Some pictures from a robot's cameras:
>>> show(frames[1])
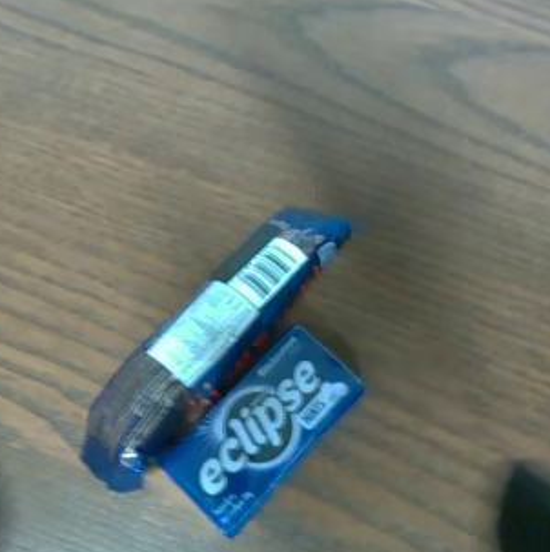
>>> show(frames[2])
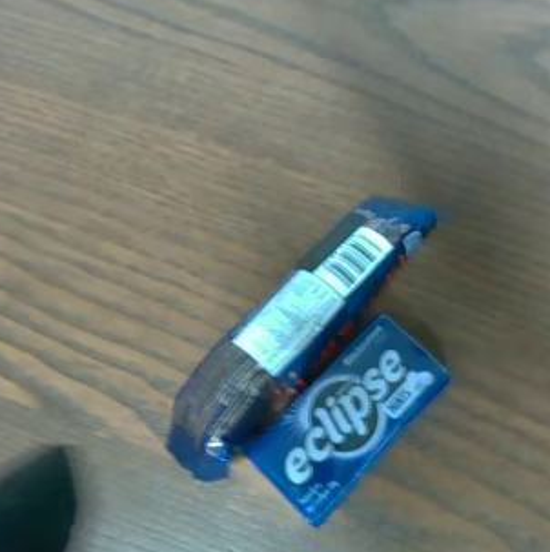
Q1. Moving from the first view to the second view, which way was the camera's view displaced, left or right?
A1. Left

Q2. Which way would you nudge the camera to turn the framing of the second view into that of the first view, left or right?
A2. Right

